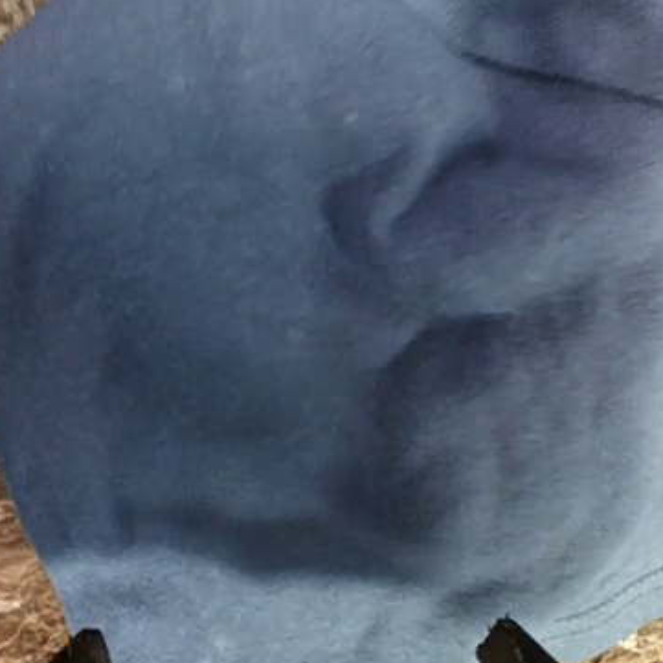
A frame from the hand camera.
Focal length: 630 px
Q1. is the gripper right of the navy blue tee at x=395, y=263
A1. No

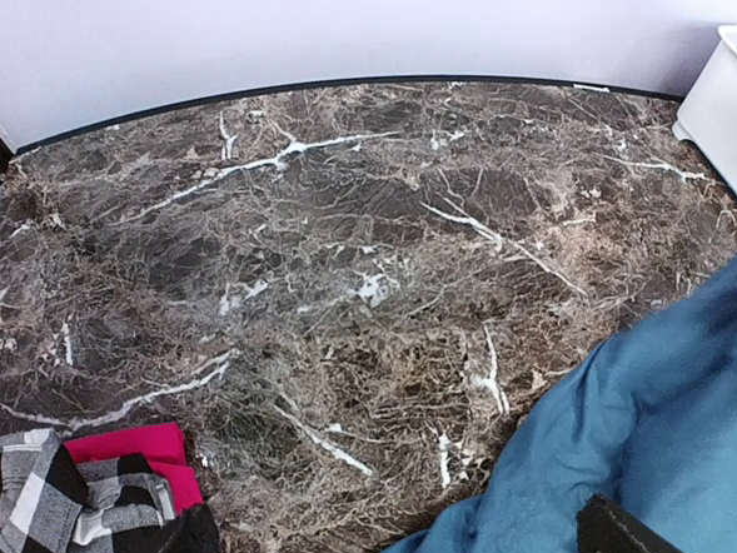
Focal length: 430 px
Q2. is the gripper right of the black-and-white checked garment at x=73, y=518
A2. Yes

